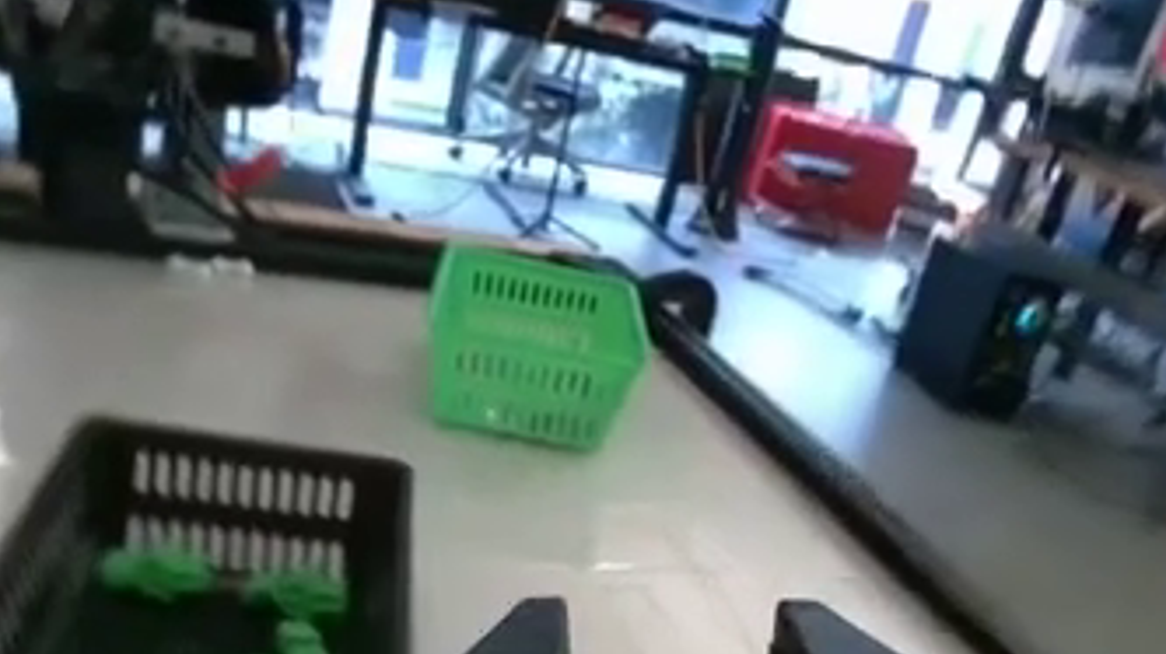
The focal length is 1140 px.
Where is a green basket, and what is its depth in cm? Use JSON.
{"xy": [561, 302], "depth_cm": 68.3}
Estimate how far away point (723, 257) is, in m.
4.221
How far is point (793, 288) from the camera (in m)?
4.172
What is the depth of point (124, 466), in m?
0.383
